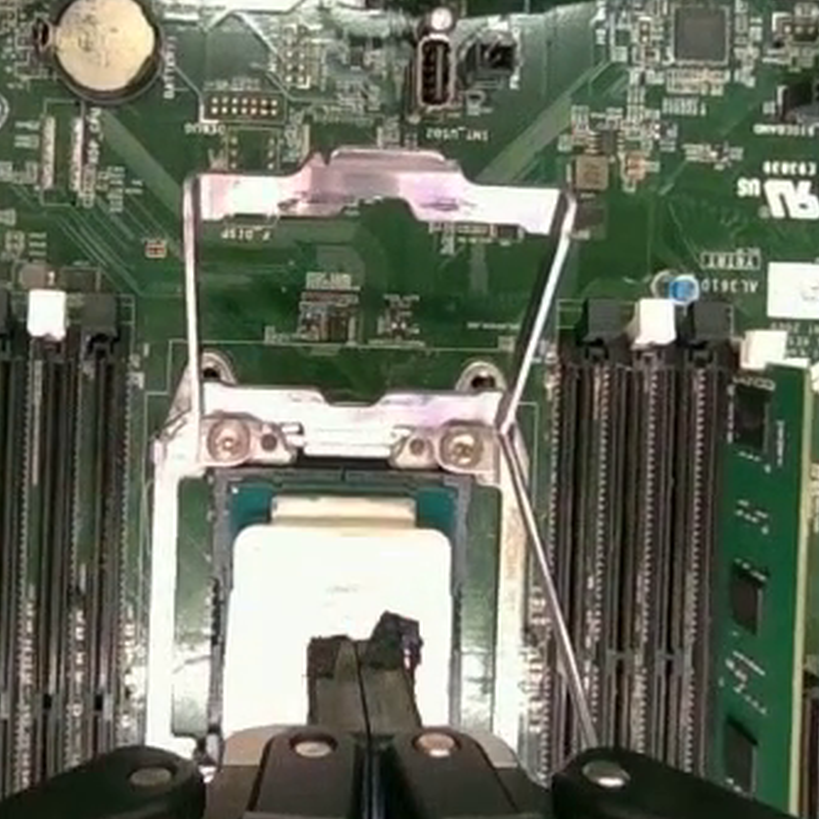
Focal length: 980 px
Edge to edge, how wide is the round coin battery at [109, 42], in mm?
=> approximately 23 millimeters
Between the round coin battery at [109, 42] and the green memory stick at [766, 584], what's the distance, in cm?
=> approximately 16.3 centimeters
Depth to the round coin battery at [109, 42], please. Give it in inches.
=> approximately 7.6 inches
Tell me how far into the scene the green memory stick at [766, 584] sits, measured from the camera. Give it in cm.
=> approximately 17.8 centimeters
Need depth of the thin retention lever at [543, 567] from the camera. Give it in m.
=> approximately 0.198 meters
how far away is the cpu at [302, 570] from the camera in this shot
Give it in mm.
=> approximately 191 millimeters
